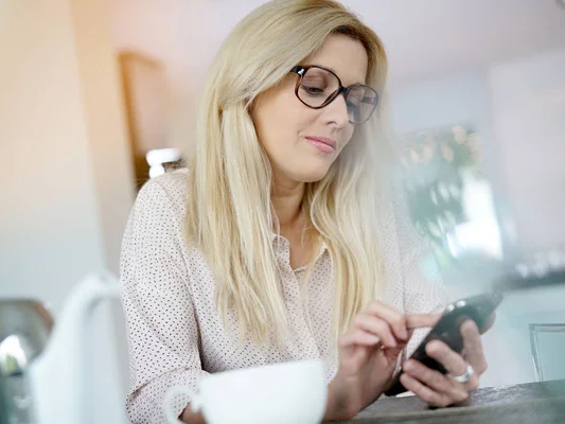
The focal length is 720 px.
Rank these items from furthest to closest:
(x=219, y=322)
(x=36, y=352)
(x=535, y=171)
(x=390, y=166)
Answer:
(x=535, y=171)
(x=390, y=166)
(x=219, y=322)
(x=36, y=352)

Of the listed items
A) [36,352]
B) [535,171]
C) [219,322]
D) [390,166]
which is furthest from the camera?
[535,171]

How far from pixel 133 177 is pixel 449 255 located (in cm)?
68

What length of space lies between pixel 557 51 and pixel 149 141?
79 centimetres

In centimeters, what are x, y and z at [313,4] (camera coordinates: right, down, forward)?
(4, -25, 86)

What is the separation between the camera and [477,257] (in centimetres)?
121

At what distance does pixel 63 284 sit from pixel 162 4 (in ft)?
2.10

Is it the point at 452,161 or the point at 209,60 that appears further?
the point at 209,60

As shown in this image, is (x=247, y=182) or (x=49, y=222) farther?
(x=49, y=222)

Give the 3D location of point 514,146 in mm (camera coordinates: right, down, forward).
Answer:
(390, -109, 1217)

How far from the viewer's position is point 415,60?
1.22 m

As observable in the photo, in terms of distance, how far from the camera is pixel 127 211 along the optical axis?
4.66 feet

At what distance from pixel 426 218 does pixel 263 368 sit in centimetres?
76

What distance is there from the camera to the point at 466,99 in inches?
47.3

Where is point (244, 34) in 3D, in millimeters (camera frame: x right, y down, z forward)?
(-45, -207, 846)

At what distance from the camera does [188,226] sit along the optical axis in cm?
83

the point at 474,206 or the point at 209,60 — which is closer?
the point at 474,206

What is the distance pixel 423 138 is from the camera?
1.17 meters

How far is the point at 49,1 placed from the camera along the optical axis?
134cm

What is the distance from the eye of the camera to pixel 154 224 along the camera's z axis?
2.71 feet

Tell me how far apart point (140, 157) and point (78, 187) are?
171 mm

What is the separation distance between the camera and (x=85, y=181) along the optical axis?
4.57ft

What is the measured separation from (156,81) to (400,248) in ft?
2.58
